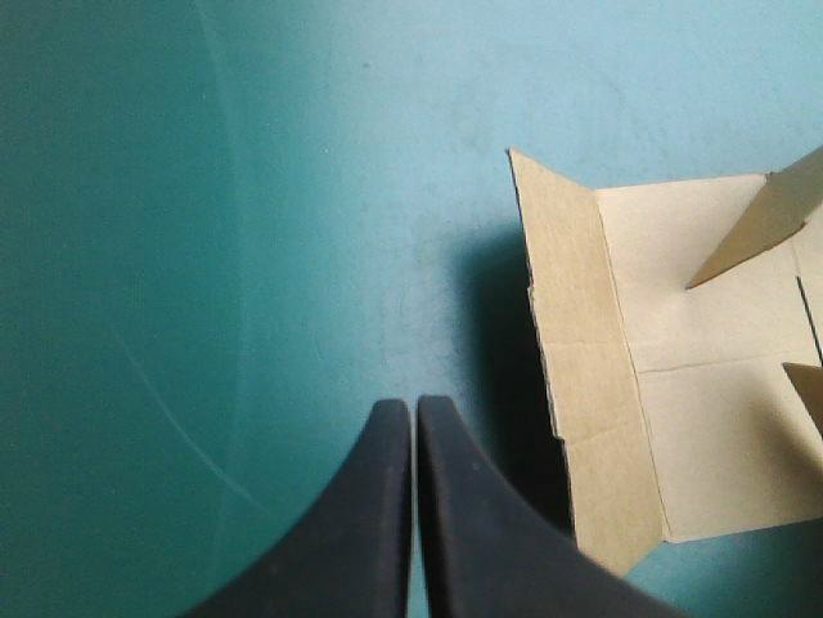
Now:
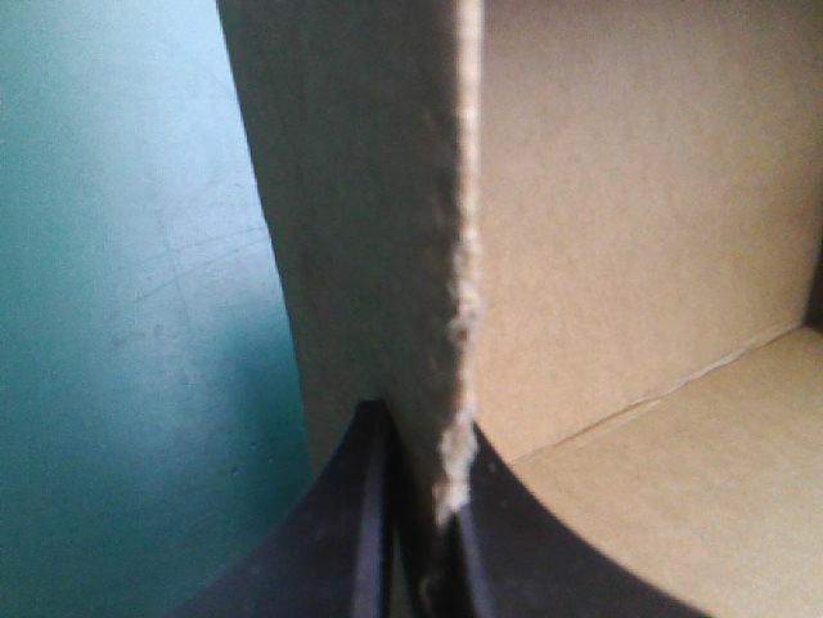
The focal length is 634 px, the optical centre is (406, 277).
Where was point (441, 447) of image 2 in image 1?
moved
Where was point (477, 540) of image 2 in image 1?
on the gripper
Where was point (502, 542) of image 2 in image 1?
on the gripper
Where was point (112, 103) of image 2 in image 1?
[523, 92]
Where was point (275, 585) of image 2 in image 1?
on the gripper
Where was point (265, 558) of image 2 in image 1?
on the gripper
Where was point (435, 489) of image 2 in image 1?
on the gripper
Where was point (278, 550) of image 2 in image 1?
on the gripper
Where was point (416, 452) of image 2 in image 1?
on the gripper
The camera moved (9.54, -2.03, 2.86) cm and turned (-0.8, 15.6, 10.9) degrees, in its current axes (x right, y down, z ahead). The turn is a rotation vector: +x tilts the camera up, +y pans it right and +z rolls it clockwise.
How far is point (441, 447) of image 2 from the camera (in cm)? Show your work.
Same point in image 1: it moved, so can't triangulate
Depth by eye ~ 9.3 cm
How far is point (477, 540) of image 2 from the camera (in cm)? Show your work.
Same point in image 1: it moves with the camera, so can't triangulate
Depth by eye ~ 7.2 cm
